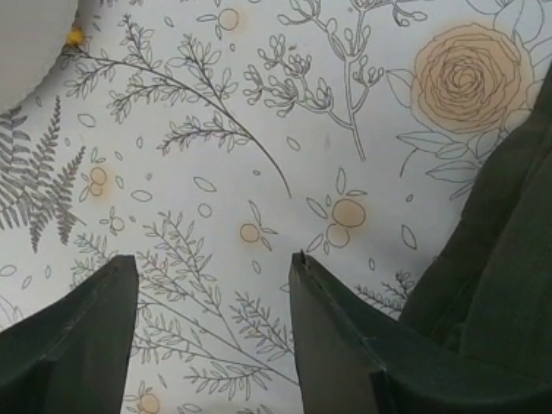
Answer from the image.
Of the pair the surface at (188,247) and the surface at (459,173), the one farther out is the surface at (188,247).
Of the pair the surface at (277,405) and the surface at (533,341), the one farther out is the surface at (277,405).
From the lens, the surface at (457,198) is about 21.8 centimetres away.
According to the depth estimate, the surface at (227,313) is 25.0 centimetres from the camera.
